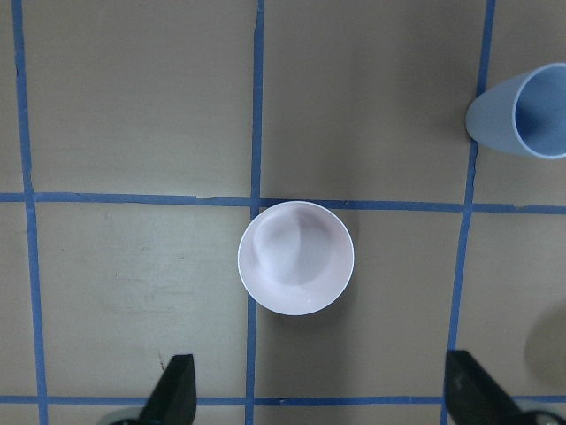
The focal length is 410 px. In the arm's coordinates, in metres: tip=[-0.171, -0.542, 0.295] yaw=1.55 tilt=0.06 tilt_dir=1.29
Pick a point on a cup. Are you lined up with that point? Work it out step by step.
Cup: at (533, 119)
Going straight down, the gripper lands at: (282, 231)
Gap right in the image ≈ 0.257 m
Gap up in the image ≈ 0.114 m
Image right, in the arm's axes = (cos(yaw), sin(yaw)) = (cos(1.55), sin(1.55)) = (0.021, 1.000)
Image up, in the arm's axes = (-sin(yaw), cos(yaw)) = (-1.000, 0.021)
Move = gap right × image right + gap up × image up = 0.257 × (0.021, 1.000) + 0.114 × (-1.000, 0.021) = (-0.109, 0.259) m
Target = tip + move = (-0.171, -0.542) + (-0.109, 0.259) = (-0.280, -0.283) m
Length of the move = √((-0.109)² + 0.259²) = 0.281 m
Lined up (within 0.02 m)? 0.281 ≥ 0.02, so no
